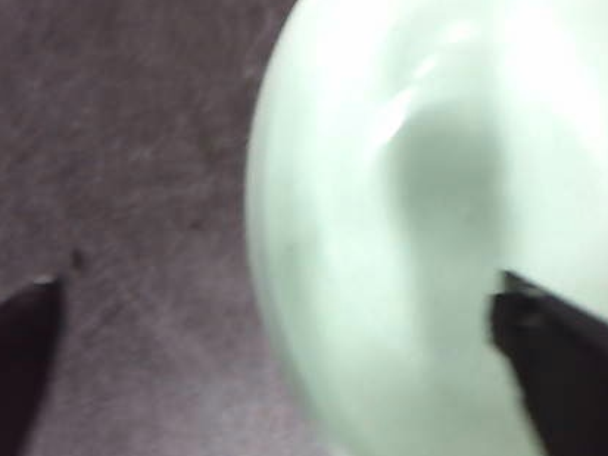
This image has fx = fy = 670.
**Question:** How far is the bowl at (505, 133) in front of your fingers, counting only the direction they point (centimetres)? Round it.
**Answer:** approximately 6 centimetres

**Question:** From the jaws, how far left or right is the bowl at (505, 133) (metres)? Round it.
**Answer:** right 0.06 metres

